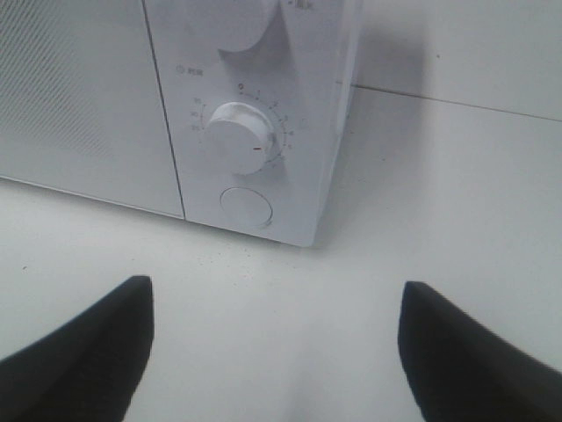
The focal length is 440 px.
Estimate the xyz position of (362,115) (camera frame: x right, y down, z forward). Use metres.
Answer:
(0.081, -0.079, 0.440)

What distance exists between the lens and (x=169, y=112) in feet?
0.798

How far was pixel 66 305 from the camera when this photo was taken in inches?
10.92

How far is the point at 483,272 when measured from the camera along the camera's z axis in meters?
0.312

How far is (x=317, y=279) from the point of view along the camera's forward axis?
30.0 centimetres

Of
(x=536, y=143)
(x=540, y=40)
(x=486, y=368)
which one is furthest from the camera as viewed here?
(x=540, y=40)

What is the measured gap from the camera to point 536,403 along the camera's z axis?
68mm

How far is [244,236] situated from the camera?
323 millimetres

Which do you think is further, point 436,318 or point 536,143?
point 536,143

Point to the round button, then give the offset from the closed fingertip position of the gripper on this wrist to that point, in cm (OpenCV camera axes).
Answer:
(247, 208), offset (-2.2, -2.2, 16.2)

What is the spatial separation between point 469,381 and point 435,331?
15mm

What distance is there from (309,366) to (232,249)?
9.8cm

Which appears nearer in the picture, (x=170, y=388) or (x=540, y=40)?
(x=170, y=388)

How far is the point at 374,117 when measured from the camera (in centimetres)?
43.8

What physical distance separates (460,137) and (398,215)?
13.1 cm

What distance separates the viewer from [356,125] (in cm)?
42.7

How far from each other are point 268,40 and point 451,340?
151 millimetres

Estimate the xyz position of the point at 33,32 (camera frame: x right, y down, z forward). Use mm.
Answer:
(-127, -83, 229)
